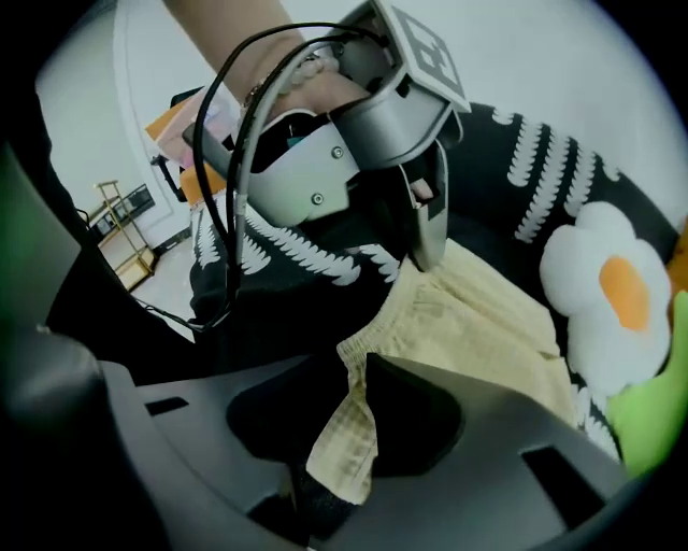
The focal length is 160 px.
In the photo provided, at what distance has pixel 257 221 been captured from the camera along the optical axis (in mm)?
317

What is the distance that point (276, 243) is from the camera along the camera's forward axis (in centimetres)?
25.6

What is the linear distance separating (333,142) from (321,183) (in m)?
0.023

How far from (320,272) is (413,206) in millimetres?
135

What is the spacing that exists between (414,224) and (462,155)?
0.357 m

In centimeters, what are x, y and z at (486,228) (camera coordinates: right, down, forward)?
(31.1, -10.2, 28.5)

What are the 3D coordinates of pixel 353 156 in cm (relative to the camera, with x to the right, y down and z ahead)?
(0.5, -6.7, 8.1)

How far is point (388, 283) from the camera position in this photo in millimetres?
187

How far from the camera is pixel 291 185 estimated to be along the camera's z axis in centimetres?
8.0

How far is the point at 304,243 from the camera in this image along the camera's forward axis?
0.248 meters

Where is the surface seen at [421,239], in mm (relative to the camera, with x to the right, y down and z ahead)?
(62, -29, 123)

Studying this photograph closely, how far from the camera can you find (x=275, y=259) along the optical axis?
0.230 metres

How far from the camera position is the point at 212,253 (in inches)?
10.61

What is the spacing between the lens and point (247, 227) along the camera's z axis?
306mm

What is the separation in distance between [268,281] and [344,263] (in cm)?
10.4

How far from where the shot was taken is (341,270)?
0.204 meters
